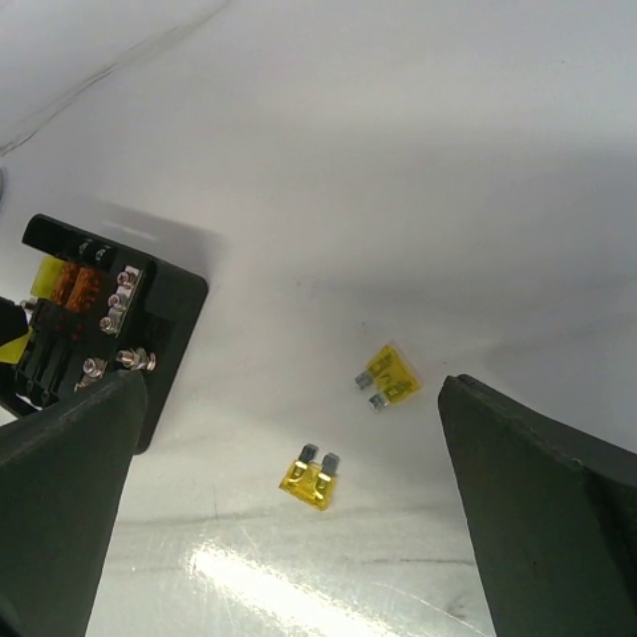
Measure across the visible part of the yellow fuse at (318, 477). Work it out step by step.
Physical size ≈ 1.8 cm
Edges: (291, 464), (335, 486)
Apparent size = √((335 − 291)² + (486 − 464)²) = 49 px
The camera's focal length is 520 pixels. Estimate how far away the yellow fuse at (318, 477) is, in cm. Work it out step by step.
Depth = focal length × physical size / apparent size = 520 × 1.8 / 49 = 19.1 cm
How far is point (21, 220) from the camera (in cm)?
29.4
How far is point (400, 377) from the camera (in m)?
0.182
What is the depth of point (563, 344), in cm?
16.3
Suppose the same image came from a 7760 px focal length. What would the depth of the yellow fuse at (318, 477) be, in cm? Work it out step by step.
Depth = focal length × physical size / apparent size = 7760 × 1.8 / 49 = 285.1 cm
